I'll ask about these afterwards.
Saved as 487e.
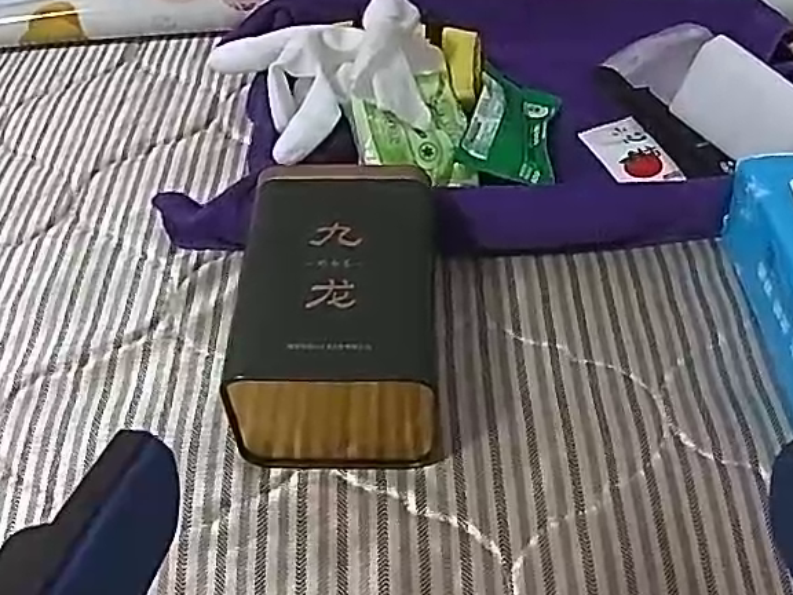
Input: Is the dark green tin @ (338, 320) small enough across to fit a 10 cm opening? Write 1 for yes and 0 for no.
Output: 1
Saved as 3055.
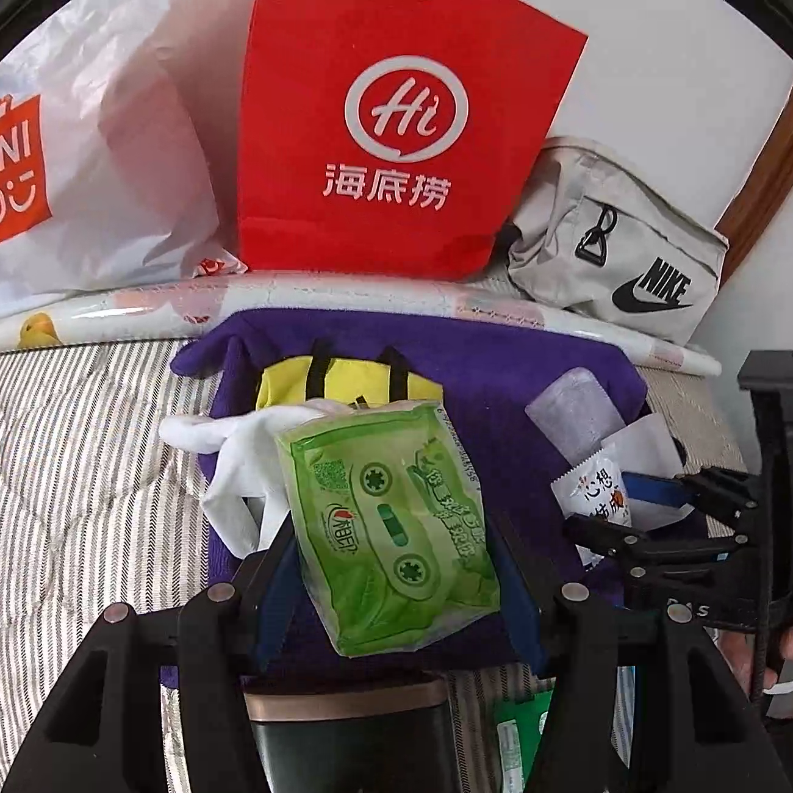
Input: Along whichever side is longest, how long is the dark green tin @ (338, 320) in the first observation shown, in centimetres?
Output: 13
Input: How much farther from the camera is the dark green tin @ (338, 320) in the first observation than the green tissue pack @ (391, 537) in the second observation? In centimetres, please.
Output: 21
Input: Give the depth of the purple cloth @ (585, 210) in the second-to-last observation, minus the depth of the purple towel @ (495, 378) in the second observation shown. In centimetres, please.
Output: 14
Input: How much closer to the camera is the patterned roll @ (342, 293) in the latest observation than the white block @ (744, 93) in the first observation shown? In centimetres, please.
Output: 21
